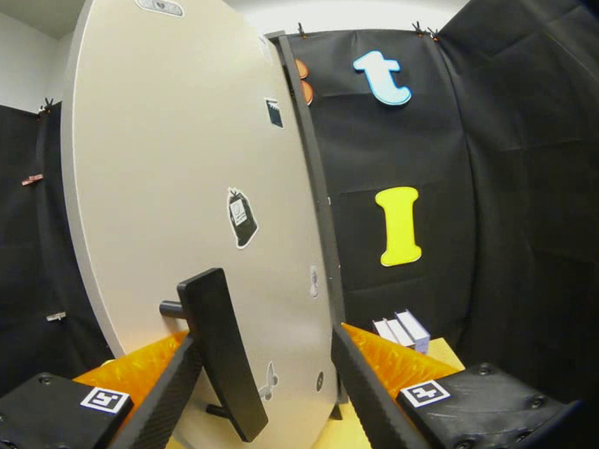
camera to the spot at (481, 125) distance pls
32.2 inches
camera to the spot at (246, 12) distance pls
34.8 inches
camera to the spot at (366, 38) distance pls
34.7 inches
camera to the spot at (144, 384) distance pls
3.3 inches
camera to the spot at (281, 4) distance pls
34.6 inches
camera to the spot at (471, 348) distance pls
37.2 inches
depth from camera for the spot at (48, 75)
33.7 inches
What distance separates the spot at (481, 125) from the spot at (471, 348)?
40.1 inches
